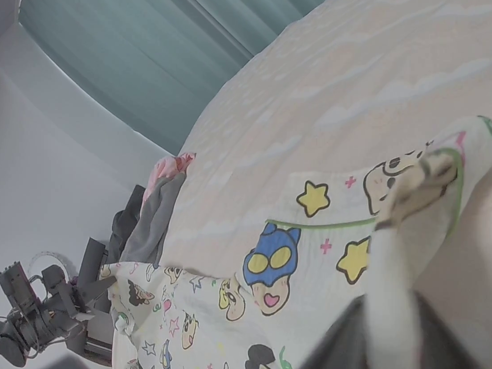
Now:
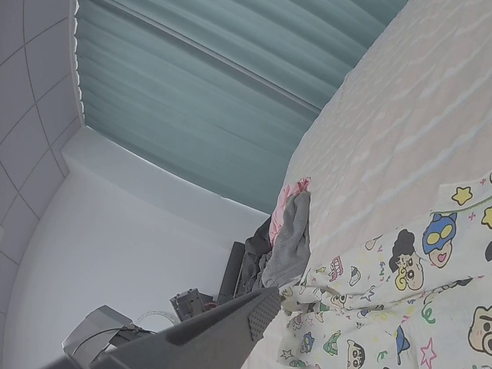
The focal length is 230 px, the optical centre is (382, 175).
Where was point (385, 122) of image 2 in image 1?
[264, 135]
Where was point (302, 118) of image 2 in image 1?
[232, 61]
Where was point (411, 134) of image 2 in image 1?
[273, 203]
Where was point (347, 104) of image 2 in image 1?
[266, 65]
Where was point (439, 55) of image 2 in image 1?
[393, 42]
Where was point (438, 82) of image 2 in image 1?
[364, 103]
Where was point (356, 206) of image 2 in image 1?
[189, 270]
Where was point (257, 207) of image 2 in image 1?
[169, 149]
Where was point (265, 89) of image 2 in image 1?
[198, 17]
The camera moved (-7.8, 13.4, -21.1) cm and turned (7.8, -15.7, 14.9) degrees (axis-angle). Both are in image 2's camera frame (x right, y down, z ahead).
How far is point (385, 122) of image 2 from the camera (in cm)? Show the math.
Same point in image 1: (264, 135)
Lens distortion: too large to triangulate
Estimated depth ≈ 50.1 cm
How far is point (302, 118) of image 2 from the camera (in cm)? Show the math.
Same point in image 1: (232, 61)
Lens distortion: too large to triangulate
Estimated depth ≈ 171.2 cm
